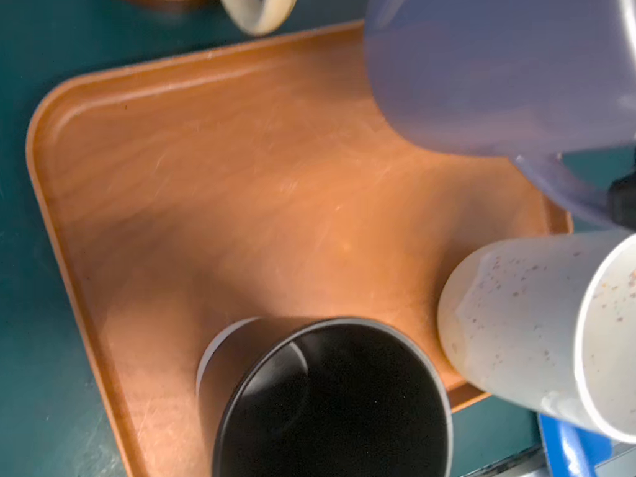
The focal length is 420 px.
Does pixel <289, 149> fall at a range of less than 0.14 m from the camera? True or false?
False.
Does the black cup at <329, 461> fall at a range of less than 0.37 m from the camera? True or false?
True.
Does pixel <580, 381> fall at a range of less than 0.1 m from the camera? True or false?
False.
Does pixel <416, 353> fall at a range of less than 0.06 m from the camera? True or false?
False.
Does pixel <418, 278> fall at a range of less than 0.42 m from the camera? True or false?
True.
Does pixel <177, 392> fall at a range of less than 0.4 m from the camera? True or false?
True.
